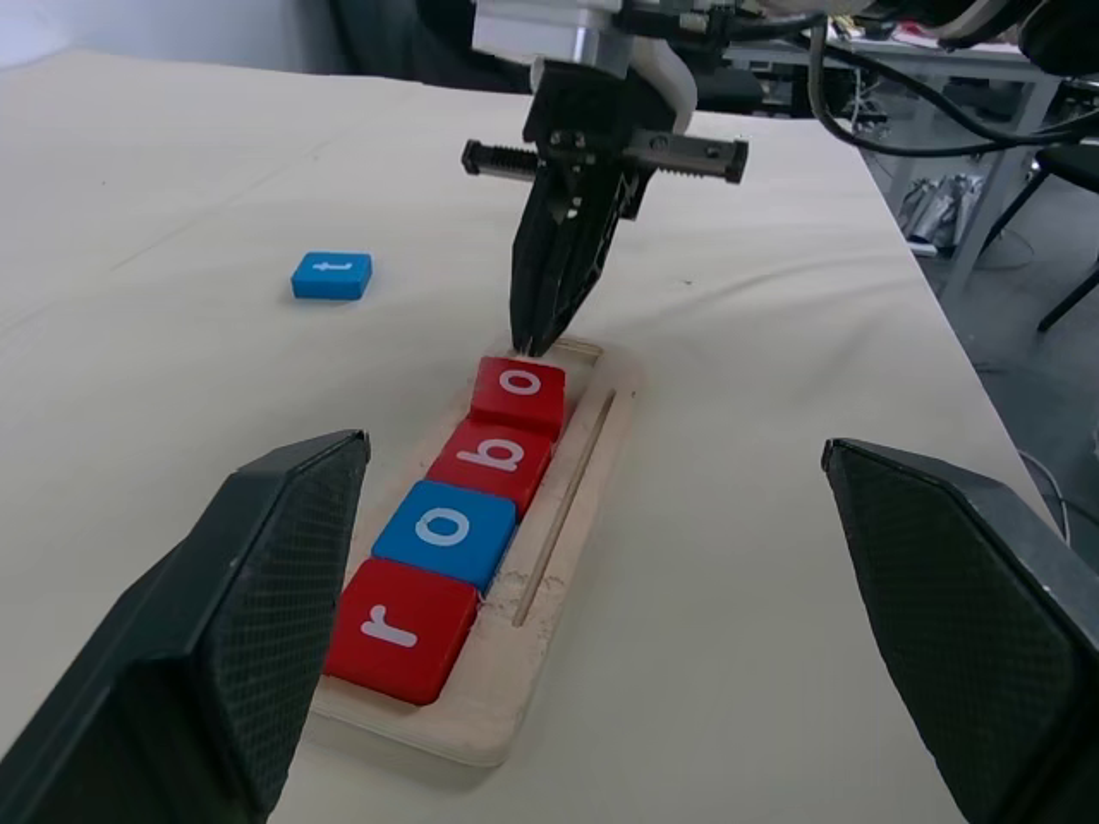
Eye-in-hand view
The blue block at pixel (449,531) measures 3.1 cm across.
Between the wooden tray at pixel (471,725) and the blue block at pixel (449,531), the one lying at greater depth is the blue block.
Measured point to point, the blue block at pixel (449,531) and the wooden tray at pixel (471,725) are 5.1 cm apart.
